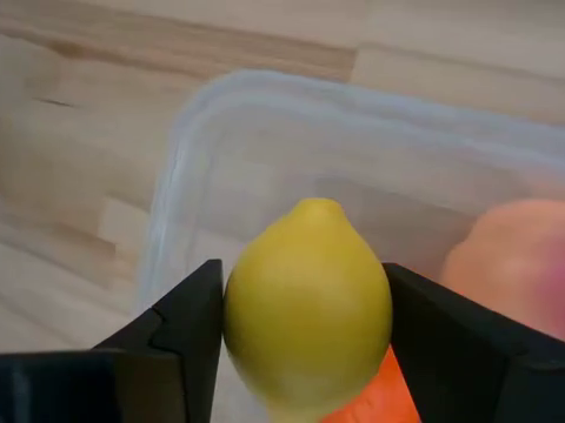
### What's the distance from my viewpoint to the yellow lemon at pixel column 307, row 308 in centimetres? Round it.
9

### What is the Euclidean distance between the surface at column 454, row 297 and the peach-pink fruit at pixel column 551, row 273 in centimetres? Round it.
5

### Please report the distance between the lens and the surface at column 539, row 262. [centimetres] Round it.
12

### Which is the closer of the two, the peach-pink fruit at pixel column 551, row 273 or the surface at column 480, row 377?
surface at column 480, row 377

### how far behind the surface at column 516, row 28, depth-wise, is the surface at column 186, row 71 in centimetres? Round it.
3

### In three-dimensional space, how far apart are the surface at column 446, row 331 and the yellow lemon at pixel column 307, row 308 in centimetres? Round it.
3

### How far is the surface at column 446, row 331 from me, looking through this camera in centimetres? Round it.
8

